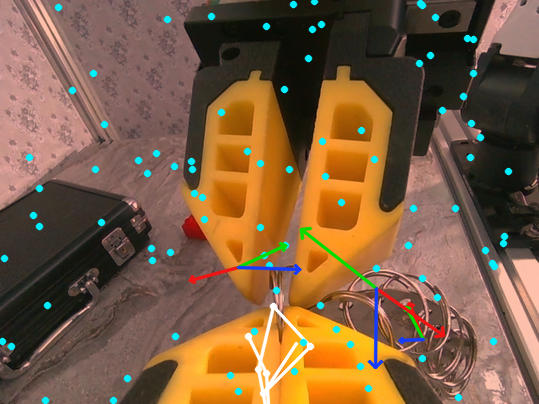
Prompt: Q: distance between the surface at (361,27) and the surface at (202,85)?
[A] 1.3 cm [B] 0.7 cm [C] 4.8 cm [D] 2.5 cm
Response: [C] 4.8 cm

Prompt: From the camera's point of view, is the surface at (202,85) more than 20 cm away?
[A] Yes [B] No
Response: [B] No

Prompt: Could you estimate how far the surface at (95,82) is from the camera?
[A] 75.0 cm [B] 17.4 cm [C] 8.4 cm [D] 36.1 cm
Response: [A] 75.0 cm

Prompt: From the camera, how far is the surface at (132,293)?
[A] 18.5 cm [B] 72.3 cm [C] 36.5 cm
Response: [C] 36.5 cm

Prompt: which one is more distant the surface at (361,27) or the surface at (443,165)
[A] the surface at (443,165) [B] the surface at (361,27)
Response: [A] the surface at (443,165)

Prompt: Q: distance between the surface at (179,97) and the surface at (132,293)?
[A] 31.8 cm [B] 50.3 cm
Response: [B] 50.3 cm

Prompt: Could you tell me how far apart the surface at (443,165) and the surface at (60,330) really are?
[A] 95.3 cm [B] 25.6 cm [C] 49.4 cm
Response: [C] 49.4 cm

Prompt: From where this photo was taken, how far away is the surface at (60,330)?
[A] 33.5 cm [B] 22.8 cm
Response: [A] 33.5 cm

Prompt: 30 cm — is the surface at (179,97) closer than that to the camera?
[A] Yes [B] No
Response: [B] No

